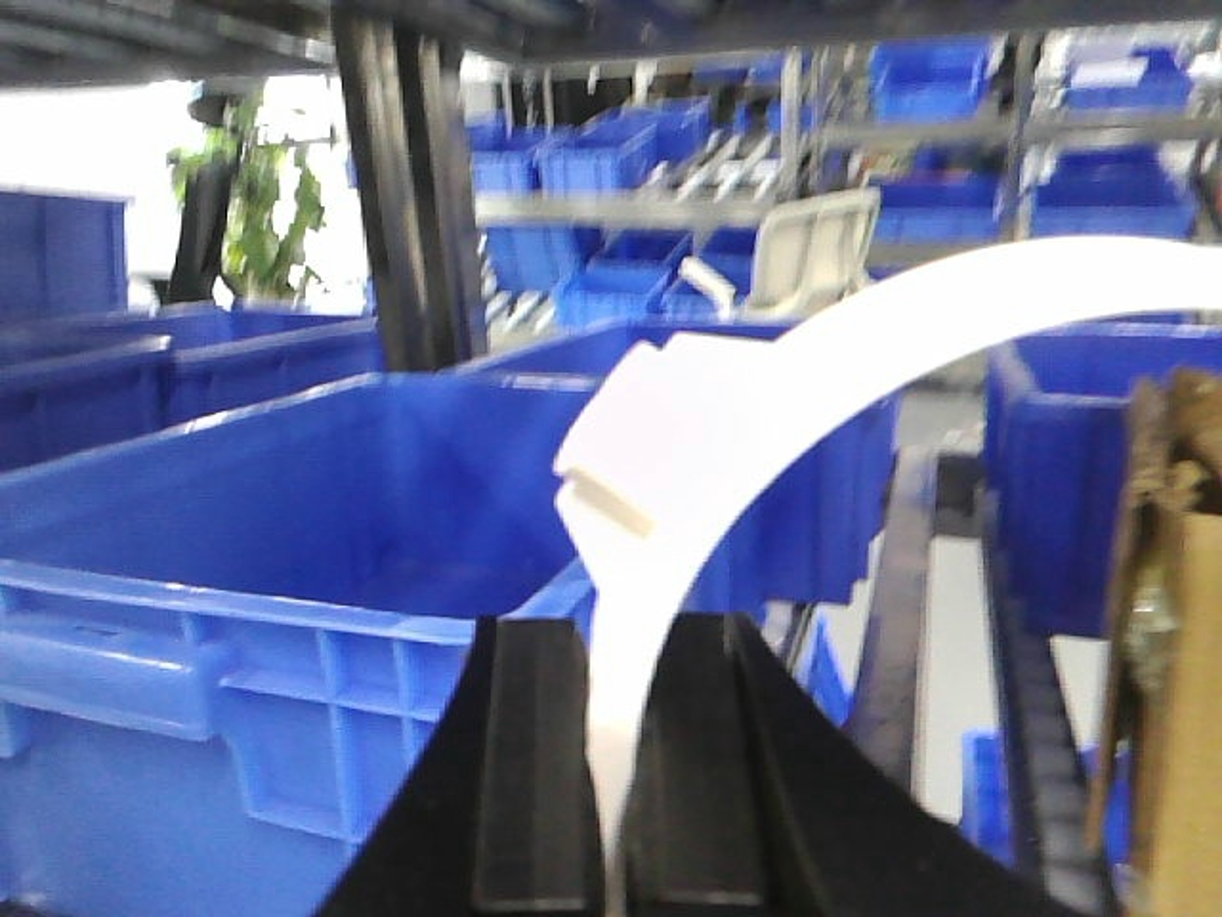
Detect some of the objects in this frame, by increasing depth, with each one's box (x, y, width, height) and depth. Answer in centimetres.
1. blue plastic bin: [0, 374, 590, 543]; 31.1 cm
2. brown cardboard box: [1090, 373, 132, 544]; 32.5 cm
3. blue plastic bin: [985, 323, 237, 313]; 62.2 cm
4. blue plastic bin: [458, 321, 441, 290]; 68.2 cm
5. blue plastic bin: [0, 325, 170, 145]; 71.9 cm
6. blue plastic bin: [38, 306, 344, 118]; 87.5 cm
7. blue plastic bin: [0, 191, 128, 130]; 124.4 cm

